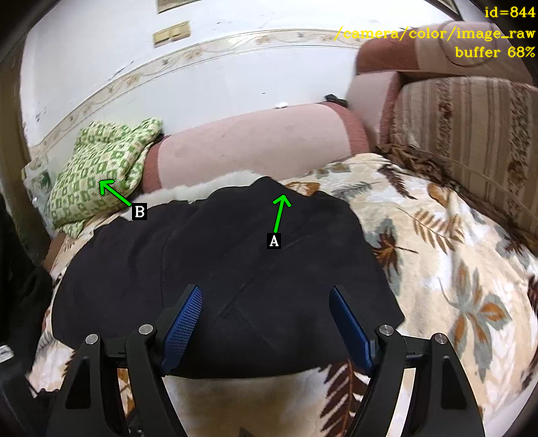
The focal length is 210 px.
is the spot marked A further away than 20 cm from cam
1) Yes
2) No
1
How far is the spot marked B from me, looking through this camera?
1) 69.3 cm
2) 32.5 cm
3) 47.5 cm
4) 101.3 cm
3
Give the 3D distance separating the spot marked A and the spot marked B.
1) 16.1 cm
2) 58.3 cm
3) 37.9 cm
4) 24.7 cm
2
